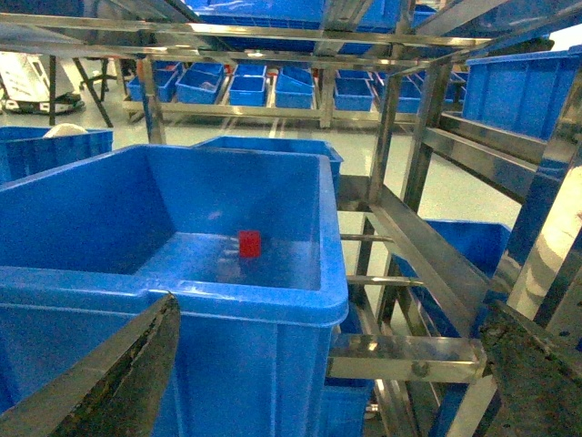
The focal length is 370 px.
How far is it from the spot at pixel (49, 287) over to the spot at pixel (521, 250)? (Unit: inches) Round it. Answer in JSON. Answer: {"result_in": 16}
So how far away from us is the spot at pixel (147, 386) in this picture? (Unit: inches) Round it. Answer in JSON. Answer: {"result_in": 3}
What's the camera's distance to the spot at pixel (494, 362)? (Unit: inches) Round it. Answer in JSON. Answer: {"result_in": 4}
